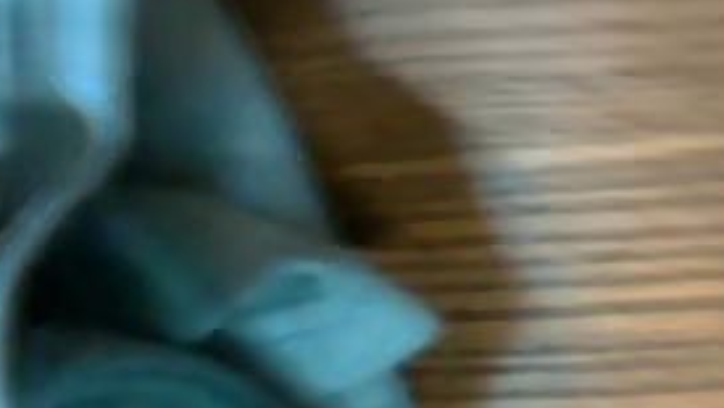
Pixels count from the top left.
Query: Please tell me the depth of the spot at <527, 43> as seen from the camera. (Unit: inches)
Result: Roughly 4.7 in.
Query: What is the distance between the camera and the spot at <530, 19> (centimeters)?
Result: Roughly 11.8 cm.
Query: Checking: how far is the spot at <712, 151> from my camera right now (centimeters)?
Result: Roughly 11.6 cm.
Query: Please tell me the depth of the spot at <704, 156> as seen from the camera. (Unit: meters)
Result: Roughly 0.116 m.
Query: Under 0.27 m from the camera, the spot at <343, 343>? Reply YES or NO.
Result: YES.
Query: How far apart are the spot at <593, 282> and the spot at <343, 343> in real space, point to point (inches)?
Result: Roughly 1.7 in.
